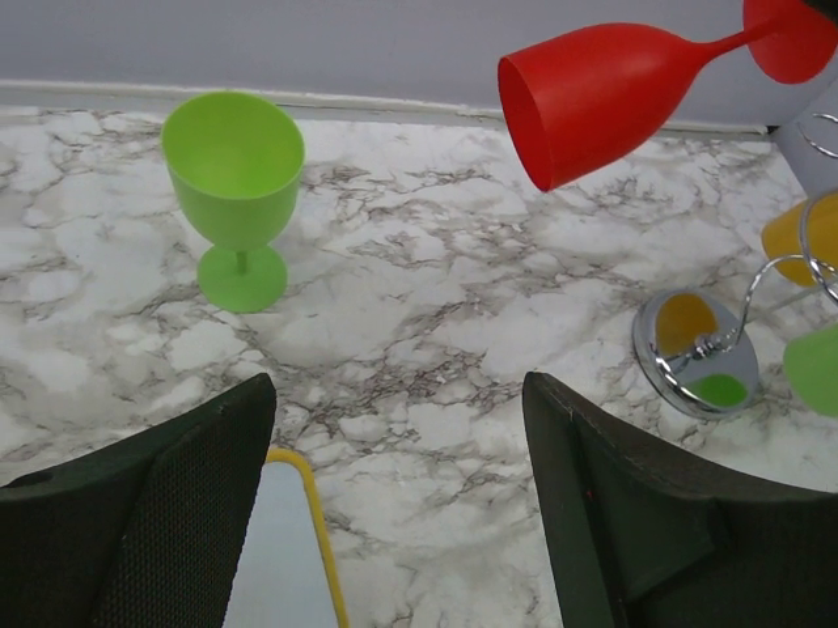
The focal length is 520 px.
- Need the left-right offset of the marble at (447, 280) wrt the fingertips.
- 3 centimetres to the right
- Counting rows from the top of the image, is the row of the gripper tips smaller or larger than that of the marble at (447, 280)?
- larger
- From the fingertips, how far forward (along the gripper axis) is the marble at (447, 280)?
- 28 centimetres
